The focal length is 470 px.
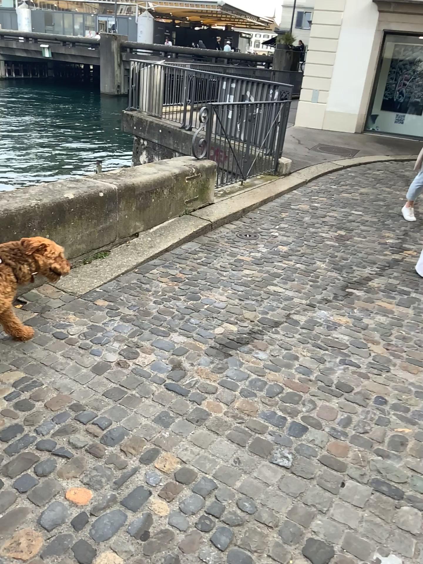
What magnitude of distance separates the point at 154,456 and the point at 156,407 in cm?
31

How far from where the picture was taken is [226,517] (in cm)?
172

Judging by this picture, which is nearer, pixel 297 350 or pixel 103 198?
pixel 297 350

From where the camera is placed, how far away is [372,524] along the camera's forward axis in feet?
5.69

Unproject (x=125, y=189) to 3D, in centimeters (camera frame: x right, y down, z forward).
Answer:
(-73, -74, 401)

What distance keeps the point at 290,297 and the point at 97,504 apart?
6.81 ft

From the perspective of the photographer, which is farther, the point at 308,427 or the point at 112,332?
the point at 112,332

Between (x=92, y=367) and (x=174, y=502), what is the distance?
98 cm

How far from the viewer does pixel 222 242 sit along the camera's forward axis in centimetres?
441

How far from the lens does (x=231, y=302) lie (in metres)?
3.31

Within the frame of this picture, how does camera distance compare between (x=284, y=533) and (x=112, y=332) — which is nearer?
(x=284, y=533)

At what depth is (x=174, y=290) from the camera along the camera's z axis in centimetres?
344

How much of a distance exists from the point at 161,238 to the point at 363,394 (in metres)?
2.46

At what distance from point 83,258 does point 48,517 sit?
7.62 ft

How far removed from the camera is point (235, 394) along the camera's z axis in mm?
2377

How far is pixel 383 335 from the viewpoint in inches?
118

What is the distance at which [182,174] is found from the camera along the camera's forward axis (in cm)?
482

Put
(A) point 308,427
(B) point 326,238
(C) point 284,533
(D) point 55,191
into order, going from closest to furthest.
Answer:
(C) point 284,533
(A) point 308,427
(D) point 55,191
(B) point 326,238

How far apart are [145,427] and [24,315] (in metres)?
1.31

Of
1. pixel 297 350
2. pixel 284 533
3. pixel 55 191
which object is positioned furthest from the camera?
pixel 55 191

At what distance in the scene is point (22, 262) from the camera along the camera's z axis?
2.49 m

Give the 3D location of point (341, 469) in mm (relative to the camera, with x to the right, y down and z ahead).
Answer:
(546, 808, 1958)

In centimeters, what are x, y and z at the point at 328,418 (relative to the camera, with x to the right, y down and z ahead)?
(56, 68, 223)
